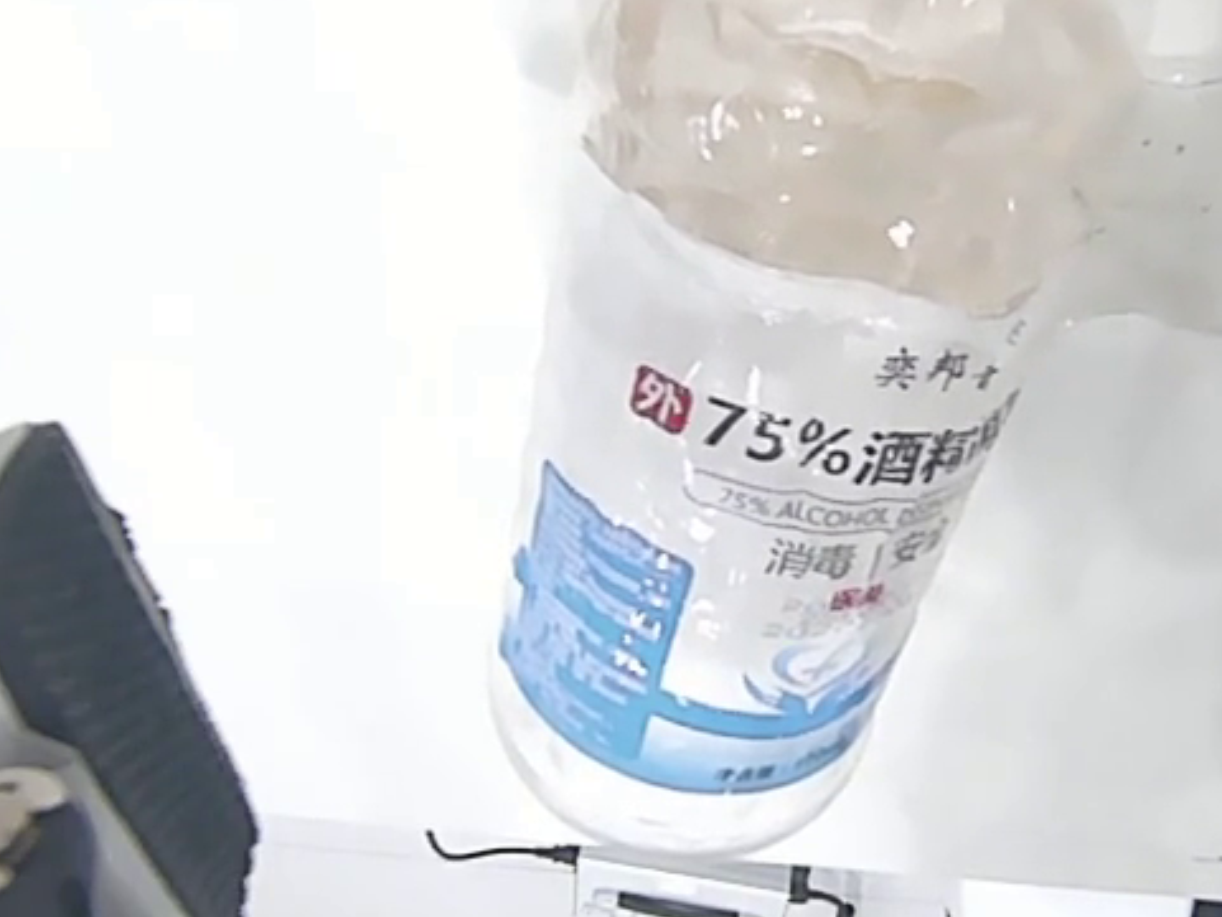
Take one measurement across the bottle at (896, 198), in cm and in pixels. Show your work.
True size ≈ 5.7 cm
Edges: (584, 139), (1083, 234)
Size in the image = √((1083 - 584)² + (234 - 139)²) = 508 px
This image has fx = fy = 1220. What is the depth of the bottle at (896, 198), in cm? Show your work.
Depth = focal length · true size / size in the image = 1220 · 5.7 / 508 = 13.7 cm
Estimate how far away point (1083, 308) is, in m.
0.19
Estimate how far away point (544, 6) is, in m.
0.17
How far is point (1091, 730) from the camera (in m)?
0.26
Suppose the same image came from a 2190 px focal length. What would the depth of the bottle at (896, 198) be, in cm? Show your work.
Depth = focal length · true size / size in the image = 2190 · 5.7 / 508 = 24.6 cm
